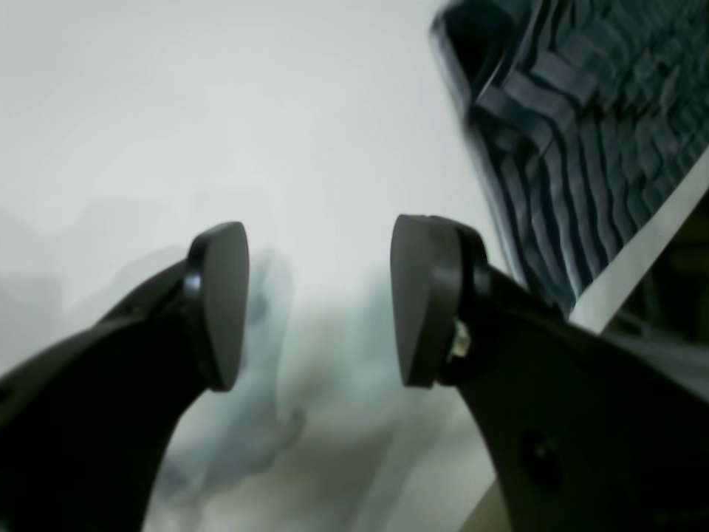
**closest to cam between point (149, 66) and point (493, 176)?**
Point (149, 66) is nearer.

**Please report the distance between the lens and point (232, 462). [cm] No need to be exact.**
Its depth is about 18 cm.

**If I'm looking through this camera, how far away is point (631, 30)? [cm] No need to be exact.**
36 cm from the camera.

